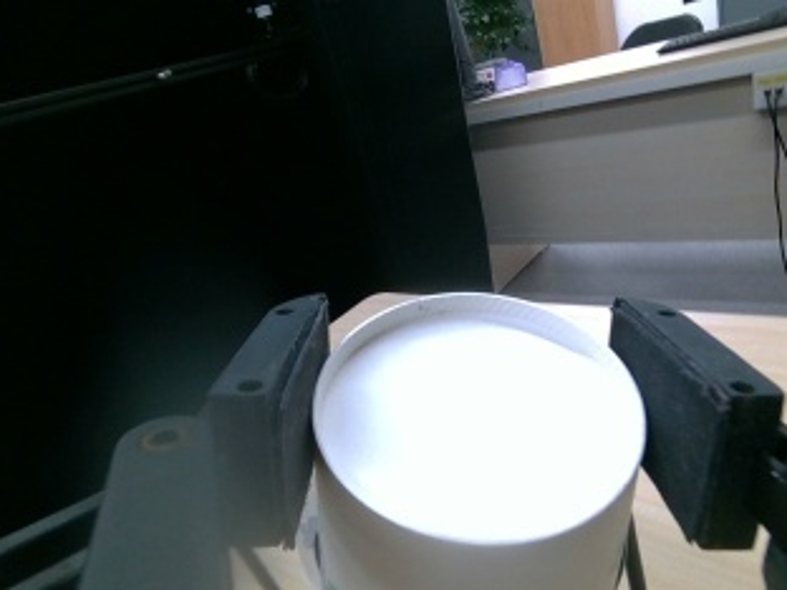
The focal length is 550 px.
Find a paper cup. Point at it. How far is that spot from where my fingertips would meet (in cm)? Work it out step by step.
Where the fingertips would meet: pixel (463, 333), depth ~ 11.2 cm
Paper cup: pixel (478, 409), depth ~ 8.5 cm
Forward = object depth - fingertip depth = 8.5 - 11.2 = -2.7 cm
Right of the fingertips ~ 0.0 cm
Down from the fingertips ~ 1.0 cm
Distance = sqrt(forward**2 + right**2 + down**2) = sqrt((-2.7)**2 + 0.0**2 + 1.0**2) = 2.9 cm
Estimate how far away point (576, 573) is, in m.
0.071
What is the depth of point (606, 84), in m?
1.419
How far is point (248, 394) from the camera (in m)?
0.068
